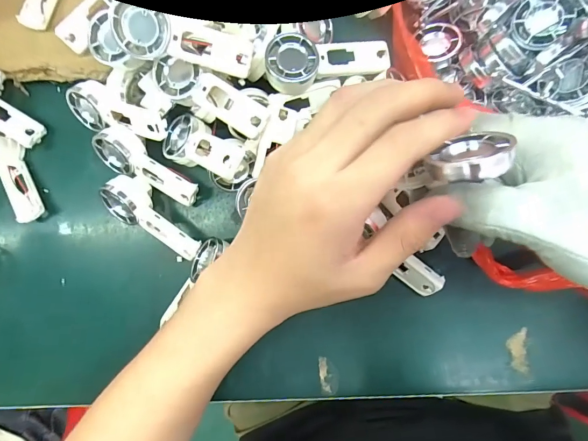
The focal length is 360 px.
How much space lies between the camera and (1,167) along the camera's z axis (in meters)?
0.342

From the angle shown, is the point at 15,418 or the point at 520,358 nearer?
the point at 520,358

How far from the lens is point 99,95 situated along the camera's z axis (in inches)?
11.79

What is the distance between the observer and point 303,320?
0.952ft

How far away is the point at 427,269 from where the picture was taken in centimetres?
26.1

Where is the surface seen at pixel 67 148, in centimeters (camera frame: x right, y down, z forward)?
(-21.3, -6.8, 34.8)

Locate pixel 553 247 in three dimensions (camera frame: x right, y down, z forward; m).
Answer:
(0.109, 0.011, 0.148)

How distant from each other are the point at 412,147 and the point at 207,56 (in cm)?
16.5

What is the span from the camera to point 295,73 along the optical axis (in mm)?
260

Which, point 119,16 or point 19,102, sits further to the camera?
point 19,102

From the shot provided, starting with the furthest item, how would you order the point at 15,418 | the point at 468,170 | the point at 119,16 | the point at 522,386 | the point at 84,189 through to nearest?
the point at 15,418 > the point at 84,189 > the point at 522,386 > the point at 119,16 > the point at 468,170

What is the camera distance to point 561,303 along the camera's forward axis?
264 millimetres

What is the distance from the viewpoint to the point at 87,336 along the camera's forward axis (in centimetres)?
33.3

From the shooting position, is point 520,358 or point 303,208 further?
point 520,358

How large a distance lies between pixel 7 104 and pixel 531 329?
49.1 cm

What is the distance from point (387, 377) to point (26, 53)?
0.422m

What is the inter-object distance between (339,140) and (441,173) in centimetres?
4.8

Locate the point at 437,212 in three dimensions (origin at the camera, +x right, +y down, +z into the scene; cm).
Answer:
(6.6, -0.4, 16.2)

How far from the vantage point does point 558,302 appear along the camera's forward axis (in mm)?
265

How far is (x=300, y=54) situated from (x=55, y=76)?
0.231 meters

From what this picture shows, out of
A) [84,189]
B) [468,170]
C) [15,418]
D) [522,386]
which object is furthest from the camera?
[15,418]

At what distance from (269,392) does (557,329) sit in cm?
23.4

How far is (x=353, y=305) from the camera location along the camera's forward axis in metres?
0.287
